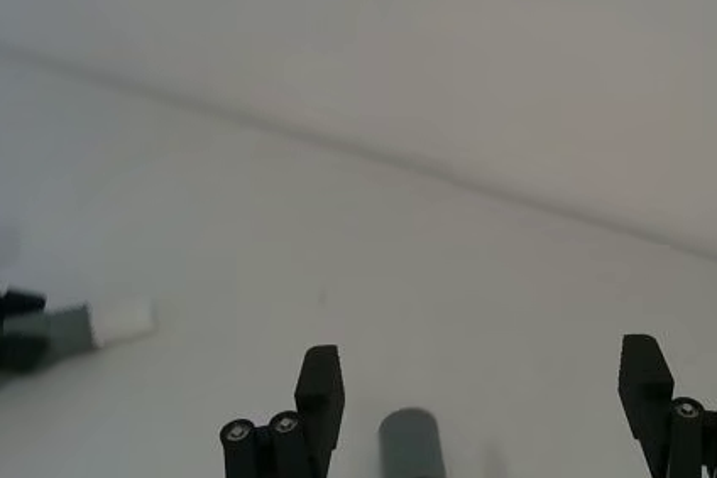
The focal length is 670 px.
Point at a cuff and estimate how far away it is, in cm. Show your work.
Pixel: (408, 453)
Edges: (380, 464), (442, 453)
Size in the image = √((442 − 380)² + (464 − 453)²) = 63 px
Actual size ≈ 2.6 cm
Depth = focal length × actual size / size in the image = 670 × 2.6 / 63 = 27.7 cm
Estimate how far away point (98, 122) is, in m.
0.520
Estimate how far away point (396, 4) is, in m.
0.470
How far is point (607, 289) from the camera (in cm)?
41.1
